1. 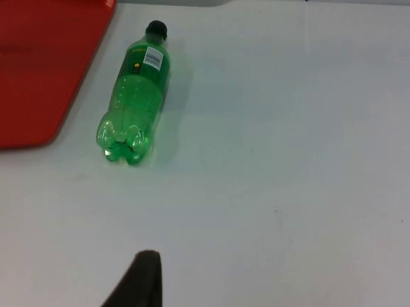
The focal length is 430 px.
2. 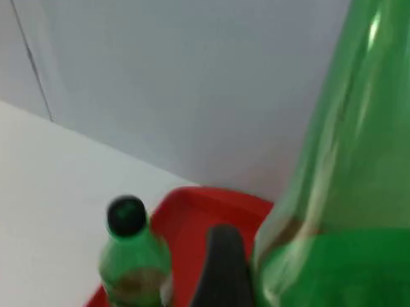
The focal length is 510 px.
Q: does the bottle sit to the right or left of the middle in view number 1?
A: Left
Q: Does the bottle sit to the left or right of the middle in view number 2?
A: Left
